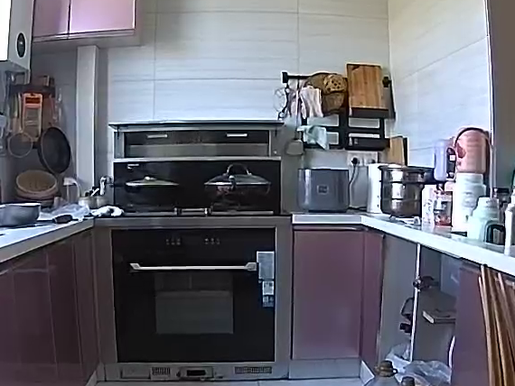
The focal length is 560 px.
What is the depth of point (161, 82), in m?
2.87
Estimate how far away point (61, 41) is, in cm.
262.0
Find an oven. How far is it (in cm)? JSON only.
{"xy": [195, 304], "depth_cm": 252.4}
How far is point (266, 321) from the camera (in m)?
2.56
